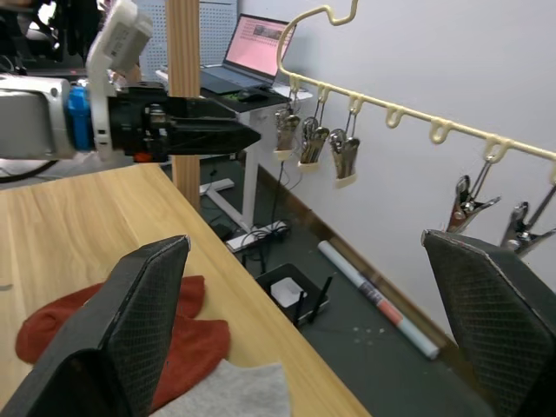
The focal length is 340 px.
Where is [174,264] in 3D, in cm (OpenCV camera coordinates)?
(-3.0, 1.6, 9.6)

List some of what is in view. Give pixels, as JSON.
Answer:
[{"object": "laptop", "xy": [251, 52]}]

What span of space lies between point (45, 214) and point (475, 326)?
2.015 feet

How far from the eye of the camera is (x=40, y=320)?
358mm

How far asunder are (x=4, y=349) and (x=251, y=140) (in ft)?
1.10

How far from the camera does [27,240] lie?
0.48 meters

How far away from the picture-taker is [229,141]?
28.8cm

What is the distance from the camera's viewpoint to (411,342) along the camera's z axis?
1162mm

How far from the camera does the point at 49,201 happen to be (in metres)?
0.56

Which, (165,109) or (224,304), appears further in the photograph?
(224,304)

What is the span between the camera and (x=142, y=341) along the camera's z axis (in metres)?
0.07

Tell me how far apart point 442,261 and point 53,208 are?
2.004 feet

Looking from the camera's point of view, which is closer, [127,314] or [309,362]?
[127,314]

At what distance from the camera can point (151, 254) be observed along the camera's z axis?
0.276 ft

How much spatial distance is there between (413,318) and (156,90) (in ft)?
3.91

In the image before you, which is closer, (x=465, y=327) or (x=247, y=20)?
(x=465, y=327)

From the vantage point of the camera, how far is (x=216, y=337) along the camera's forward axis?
372 mm

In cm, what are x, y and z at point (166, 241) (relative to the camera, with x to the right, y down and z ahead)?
(-3.4, 1.0, 10.1)
